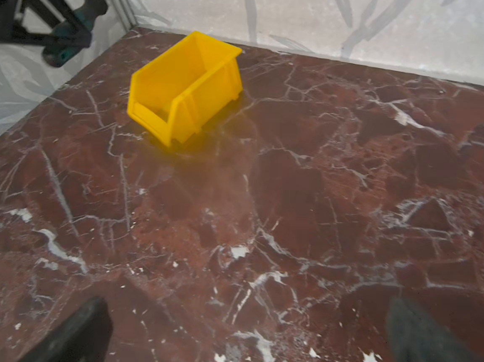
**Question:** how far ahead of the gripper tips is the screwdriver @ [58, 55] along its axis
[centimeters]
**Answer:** 19.8 centimeters

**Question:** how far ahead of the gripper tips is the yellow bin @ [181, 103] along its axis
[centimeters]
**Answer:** 32.7 centimeters

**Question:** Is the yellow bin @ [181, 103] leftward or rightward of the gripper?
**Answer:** Left

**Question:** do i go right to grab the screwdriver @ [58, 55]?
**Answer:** No

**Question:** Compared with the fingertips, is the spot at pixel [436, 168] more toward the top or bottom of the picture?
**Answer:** Top

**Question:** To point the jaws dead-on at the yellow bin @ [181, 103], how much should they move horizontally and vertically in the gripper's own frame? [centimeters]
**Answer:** Left by 8.7 centimeters, down by 4.1 centimeters

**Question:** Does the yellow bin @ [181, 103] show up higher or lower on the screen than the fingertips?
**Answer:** Higher

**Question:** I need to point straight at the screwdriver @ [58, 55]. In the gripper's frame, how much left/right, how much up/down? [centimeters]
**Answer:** Left by 16.2 centimeters, up by 4.4 centimeters

